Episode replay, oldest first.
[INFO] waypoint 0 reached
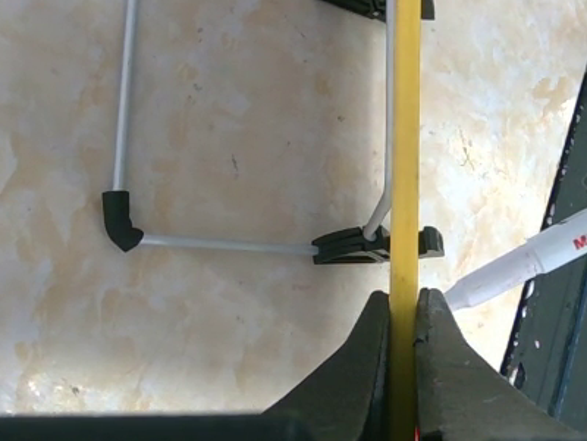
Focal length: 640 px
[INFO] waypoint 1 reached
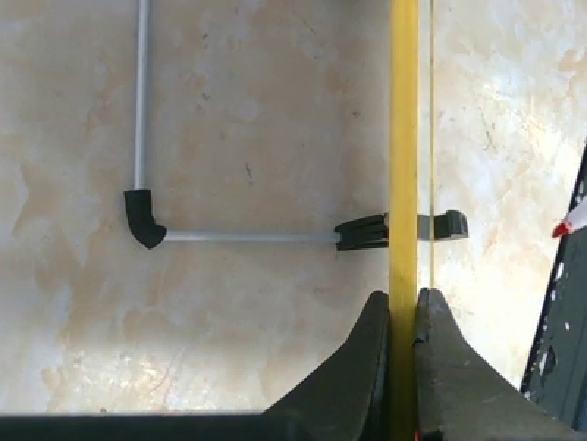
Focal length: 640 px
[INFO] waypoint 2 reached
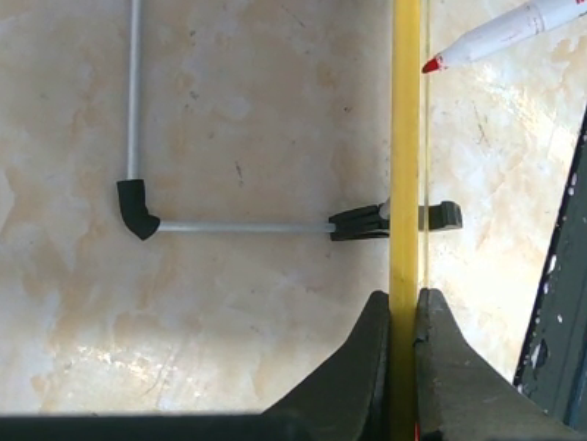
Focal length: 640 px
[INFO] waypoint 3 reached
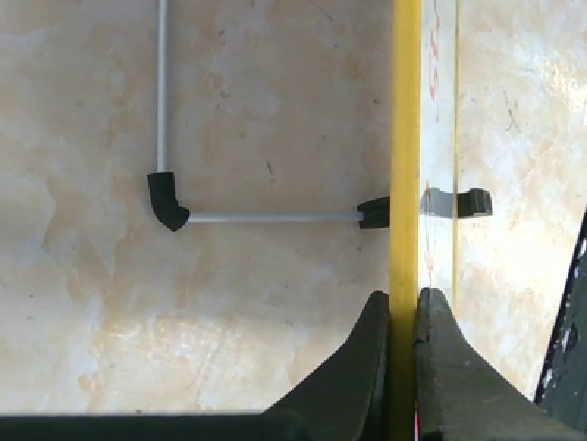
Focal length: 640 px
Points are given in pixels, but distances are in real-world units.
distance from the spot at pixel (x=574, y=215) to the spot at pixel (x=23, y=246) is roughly 13.2 inches
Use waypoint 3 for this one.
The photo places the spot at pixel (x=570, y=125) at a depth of 16.4 inches.
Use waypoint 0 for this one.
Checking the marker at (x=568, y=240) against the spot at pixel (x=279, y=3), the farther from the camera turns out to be the spot at pixel (x=279, y=3).
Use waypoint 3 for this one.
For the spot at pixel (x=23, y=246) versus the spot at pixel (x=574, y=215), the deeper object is the spot at pixel (x=574, y=215).
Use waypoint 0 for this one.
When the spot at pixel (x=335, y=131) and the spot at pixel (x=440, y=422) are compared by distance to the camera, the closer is the spot at pixel (x=440, y=422).
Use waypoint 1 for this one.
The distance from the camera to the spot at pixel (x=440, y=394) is 3.3 inches.
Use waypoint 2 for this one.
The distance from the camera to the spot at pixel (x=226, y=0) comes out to 12.2 inches.
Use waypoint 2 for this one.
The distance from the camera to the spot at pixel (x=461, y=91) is 15.3 inches.
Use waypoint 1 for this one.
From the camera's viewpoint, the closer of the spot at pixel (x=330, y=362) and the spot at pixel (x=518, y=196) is the spot at pixel (x=330, y=362).
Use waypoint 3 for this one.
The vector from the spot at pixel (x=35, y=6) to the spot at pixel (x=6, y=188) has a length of 2.8 inches.
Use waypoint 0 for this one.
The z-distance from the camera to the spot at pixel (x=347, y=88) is 14.3 inches.
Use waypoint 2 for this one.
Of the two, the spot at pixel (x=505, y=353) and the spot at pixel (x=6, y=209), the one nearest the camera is the spot at pixel (x=6, y=209).
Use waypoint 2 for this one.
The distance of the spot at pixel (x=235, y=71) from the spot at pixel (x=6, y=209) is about 4.6 inches.
